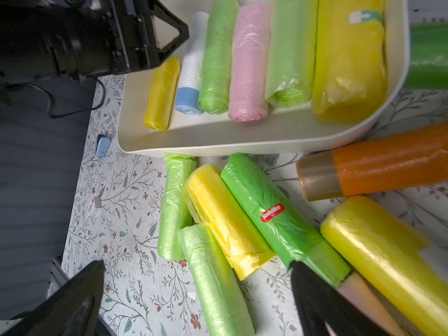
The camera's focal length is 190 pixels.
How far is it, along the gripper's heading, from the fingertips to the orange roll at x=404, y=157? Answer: 6.7cm
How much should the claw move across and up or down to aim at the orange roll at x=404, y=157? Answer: Right 15.2cm, up 3.0cm
